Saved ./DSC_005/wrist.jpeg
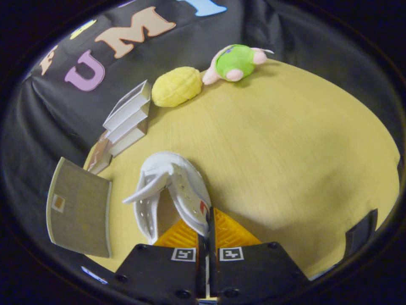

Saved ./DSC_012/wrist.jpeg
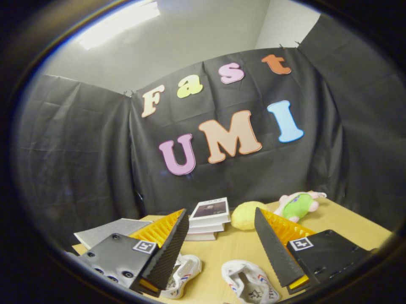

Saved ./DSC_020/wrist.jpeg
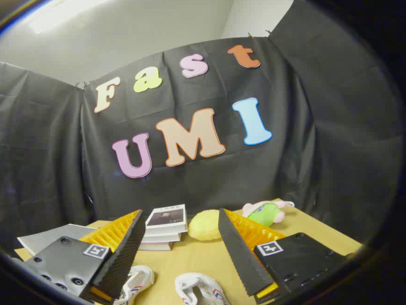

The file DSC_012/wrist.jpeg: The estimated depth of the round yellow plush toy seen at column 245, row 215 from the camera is 17.6 inches.
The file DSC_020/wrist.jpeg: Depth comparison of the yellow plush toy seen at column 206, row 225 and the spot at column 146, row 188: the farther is the spot at column 146, row 188.
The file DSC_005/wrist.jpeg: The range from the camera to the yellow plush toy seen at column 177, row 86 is 13.1 inches.
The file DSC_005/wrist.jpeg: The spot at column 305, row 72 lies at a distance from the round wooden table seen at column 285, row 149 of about 12.9 inches.
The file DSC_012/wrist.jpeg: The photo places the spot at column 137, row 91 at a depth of 51.8 inches.
